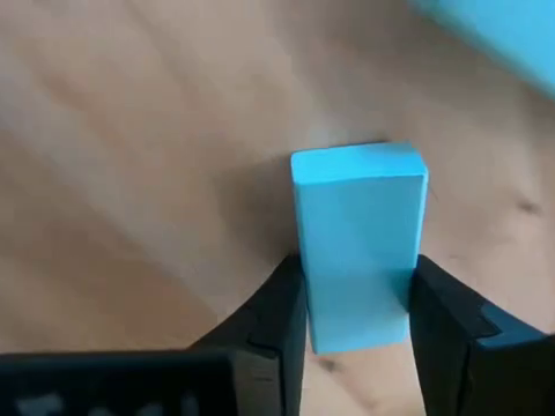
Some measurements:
Operator: More than 6 cm wide: is that true of the teal block at [360, 183]? Answer yes or no.
Robot: no
Operator: What is the depth value of the teal block at [360, 183] in centimetres? Just the number.
Robot: 7.9
